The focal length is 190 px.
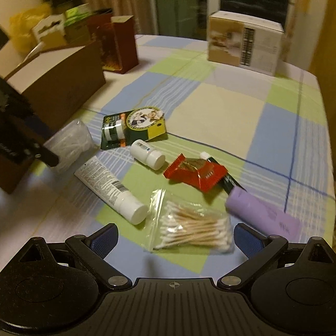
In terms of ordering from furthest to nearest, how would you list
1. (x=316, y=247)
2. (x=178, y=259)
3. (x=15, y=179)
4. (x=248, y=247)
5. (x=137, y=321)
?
(x=15, y=179), (x=178, y=259), (x=248, y=247), (x=316, y=247), (x=137, y=321)

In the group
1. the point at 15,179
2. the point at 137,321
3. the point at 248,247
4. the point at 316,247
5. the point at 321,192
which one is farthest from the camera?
the point at 15,179

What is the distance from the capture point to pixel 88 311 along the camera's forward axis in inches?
1.53

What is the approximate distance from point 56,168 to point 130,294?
0.854ft

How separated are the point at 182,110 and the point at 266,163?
166 millimetres

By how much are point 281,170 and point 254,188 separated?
5.6 cm

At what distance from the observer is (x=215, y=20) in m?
0.347

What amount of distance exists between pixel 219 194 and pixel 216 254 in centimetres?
7.6

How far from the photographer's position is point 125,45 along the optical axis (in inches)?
15.12

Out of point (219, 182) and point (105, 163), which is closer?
point (219, 182)

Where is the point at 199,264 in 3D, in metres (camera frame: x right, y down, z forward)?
(0.034, 0.103, 0.185)

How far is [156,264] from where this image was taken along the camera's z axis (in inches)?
7.43

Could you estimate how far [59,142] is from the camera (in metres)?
0.246

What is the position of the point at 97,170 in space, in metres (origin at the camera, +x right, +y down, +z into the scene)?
(-0.098, 0.003, 0.255)

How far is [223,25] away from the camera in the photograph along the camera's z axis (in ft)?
1.146

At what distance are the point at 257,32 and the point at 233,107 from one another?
0.228 metres

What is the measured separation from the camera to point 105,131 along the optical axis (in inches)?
11.34

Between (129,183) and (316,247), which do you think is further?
(129,183)

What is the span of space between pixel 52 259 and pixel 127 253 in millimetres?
151

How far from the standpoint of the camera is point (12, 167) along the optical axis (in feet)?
0.820

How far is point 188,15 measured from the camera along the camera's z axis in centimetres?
177.5

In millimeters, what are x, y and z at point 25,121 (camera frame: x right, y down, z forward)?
(-212, -73, 223)

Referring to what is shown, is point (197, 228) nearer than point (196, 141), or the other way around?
point (197, 228)
